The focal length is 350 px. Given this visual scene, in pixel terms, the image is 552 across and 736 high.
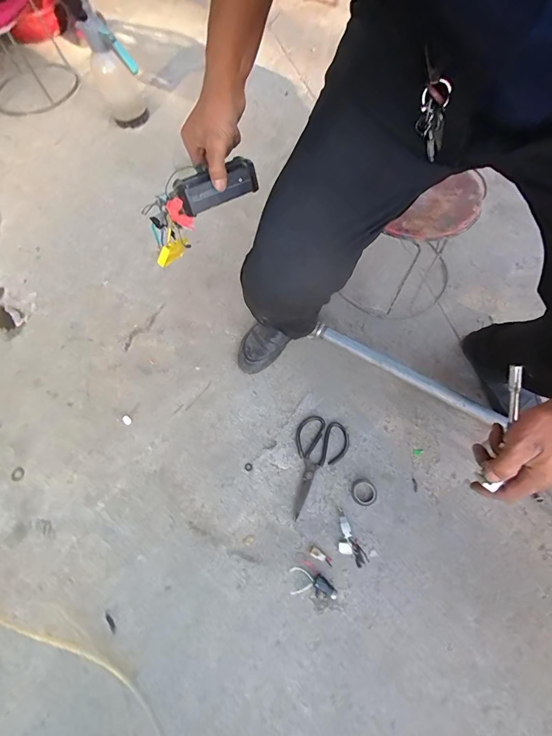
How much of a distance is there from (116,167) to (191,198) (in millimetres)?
888

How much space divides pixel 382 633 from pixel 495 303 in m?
0.770

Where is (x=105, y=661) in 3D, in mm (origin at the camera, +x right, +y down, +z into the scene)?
(-316, 542, 639)

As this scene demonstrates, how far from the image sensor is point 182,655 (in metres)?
0.626

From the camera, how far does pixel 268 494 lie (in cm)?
73.7

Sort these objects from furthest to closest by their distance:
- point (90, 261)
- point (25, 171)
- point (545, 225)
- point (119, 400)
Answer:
point (25, 171) → point (90, 261) → point (119, 400) → point (545, 225)

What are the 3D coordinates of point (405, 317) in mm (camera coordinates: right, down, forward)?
(326, -126, 871)

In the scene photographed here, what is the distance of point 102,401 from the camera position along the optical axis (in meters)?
0.843

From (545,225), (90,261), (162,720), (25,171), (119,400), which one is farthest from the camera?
(25,171)

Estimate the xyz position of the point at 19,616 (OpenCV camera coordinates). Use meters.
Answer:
(-0.497, 0.480, 0.669)

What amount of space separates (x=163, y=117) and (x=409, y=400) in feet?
4.498

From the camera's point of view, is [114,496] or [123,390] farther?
[123,390]

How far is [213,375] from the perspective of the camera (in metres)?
0.850

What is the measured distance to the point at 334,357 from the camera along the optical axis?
32.87 inches

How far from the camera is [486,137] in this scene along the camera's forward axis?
388 mm

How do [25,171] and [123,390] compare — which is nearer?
[123,390]

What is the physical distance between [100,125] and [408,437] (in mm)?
1473

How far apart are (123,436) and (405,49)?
826 mm

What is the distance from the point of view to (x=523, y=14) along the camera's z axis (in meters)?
0.326

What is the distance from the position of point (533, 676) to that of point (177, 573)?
653 mm

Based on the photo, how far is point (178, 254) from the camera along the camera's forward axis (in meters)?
0.563

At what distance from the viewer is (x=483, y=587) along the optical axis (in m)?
0.648
